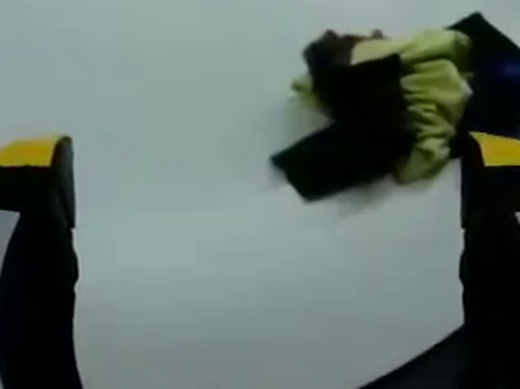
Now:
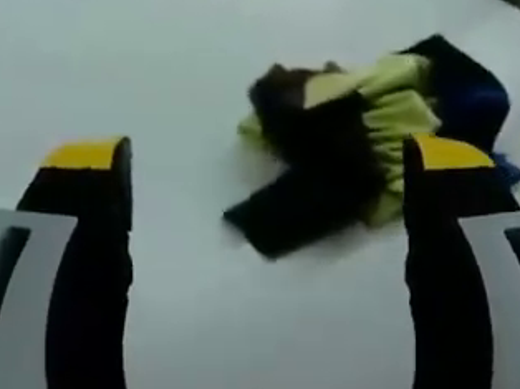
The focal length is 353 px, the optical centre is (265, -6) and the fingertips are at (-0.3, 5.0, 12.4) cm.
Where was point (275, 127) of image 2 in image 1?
[324, 84]
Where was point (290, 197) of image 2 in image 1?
[331, 148]
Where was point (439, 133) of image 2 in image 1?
[471, 104]
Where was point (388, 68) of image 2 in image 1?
[427, 39]
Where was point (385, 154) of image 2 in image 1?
[418, 115]
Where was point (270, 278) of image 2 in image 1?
[307, 219]
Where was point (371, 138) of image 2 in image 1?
[407, 99]
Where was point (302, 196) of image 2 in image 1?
[341, 147]
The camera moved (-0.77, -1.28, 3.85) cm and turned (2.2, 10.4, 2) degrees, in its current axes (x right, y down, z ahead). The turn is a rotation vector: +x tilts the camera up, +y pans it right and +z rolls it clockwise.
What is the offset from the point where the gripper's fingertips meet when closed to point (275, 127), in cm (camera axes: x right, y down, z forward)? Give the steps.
Same point in image 1: (324, 84)
Lens distortion: too large to triangulate
Depth ≈ 23.7 cm
Right of the camera ≈ 0.8 cm
Down from the camera ≈ 9.4 cm
From the fingertips = (right, down, depth) - fingertips = (0.8, 9.4, 23.7) - (-0.3, 5.0, 12.4) = (1.1, 4.4, 11.3) cm
Between the fingers? no
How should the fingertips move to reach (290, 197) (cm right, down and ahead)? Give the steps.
Same point in image 1: (331, 148)
Lens distortion: too large to triangulate
Depth ≈ 20.4 cm
Right of the camera ≈ 1.7 cm
Down from the camera ≈ 13.3 cm
From the fingertips = (right, down, depth) - fingertips = (1.7, 13.3, 20.4) - (-0.3, 5.0, 12.4) = (2.0, 8.3, 8.0) cm
Between the fingers? no
